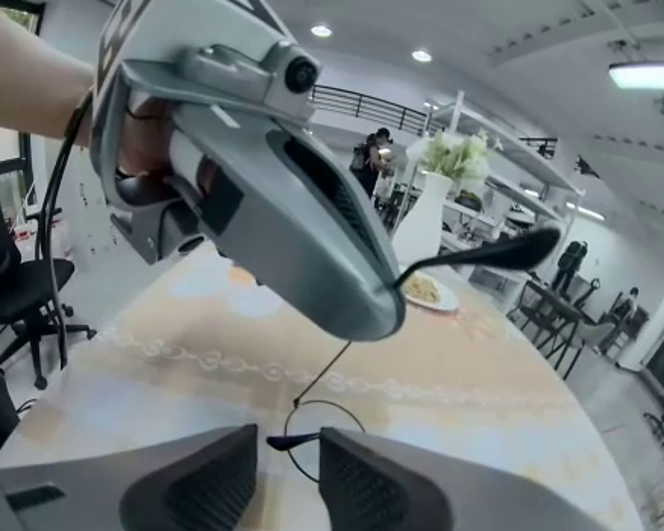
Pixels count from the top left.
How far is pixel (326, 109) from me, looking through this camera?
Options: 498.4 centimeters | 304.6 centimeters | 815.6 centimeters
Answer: 498.4 centimeters
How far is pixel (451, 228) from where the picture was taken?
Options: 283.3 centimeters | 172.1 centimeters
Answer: 283.3 centimeters
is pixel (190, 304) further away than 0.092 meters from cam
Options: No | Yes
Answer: Yes
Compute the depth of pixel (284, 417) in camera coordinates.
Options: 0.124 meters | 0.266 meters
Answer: 0.124 meters
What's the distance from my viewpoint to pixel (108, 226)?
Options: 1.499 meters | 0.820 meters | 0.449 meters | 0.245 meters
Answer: 1.499 meters
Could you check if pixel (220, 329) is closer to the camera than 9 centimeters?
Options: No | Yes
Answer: No
